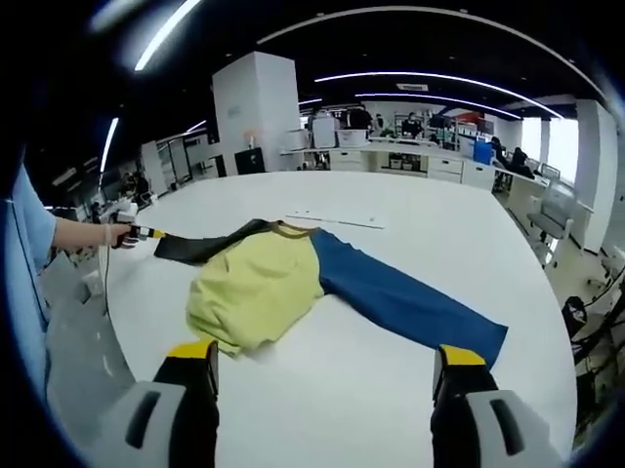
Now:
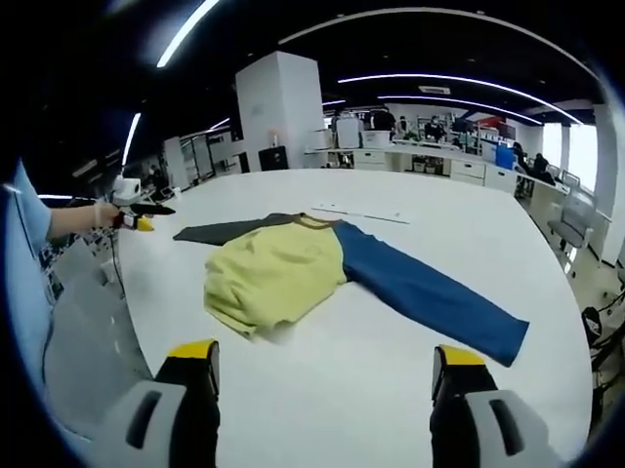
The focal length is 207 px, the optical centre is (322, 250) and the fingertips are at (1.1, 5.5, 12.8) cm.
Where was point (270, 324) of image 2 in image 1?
[254, 344]
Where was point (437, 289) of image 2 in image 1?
[415, 297]
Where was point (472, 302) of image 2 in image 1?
[449, 309]
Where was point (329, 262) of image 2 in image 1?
[306, 275]
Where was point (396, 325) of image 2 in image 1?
[376, 337]
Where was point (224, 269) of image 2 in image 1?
[203, 290]
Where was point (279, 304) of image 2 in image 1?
[259, 323]
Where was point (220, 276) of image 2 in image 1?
[200, 297]
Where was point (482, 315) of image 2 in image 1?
[461, 322]
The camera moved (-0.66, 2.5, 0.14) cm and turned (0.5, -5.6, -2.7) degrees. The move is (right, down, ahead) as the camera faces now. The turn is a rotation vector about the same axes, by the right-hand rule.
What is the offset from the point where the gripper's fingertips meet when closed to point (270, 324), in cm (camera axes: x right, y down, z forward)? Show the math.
Same point in image 1: (254, 344)
Lens distortion: too large to triangulate
Depth: about 23.9 cm
Right of the camera: about -6.4 cm
Down from the camera: about 9.2 cm
From the fingertips = (right, down, depth) - fingertips = (-6.4, 9.2, 23.9) - (1.1, 5.5, 12.8) = (-7.5, 3.7, 11.1) cm
If I closed now, would that point be between the fingertips? no
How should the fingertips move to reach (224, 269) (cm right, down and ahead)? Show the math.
Same point in image 1: (203, 290)
Lens distortion: too large to triangulate
Depth: about 29.7 cm
Right of the camera: about -15.5 cm
Down from the camera: about 3.0 cm
From the fingertips = (right, down, depth) - fingertips = (-15.5, 3.0, 29.7) - (1.1, 5.5, 12.8) = (-16.6, -2.5, 16.9) cm
If I closed now, would that point be between the fingertips? no
